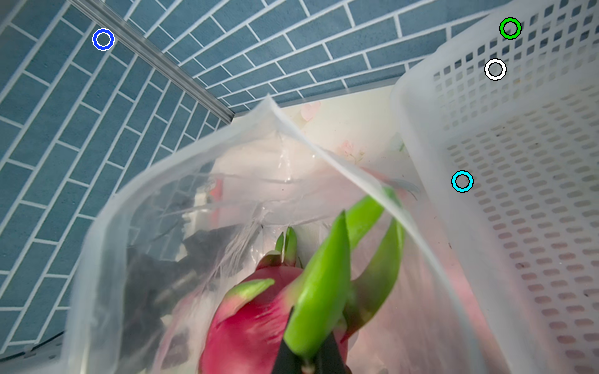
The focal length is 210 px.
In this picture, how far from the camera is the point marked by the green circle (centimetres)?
20.2 centimetres

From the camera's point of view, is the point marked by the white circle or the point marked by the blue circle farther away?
the point marked by the blue circle

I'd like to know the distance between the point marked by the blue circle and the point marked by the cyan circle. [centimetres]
74.5 centimetres

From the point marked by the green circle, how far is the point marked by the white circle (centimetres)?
3.6 centimetres

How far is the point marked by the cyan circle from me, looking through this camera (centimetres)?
26.3 centimetres

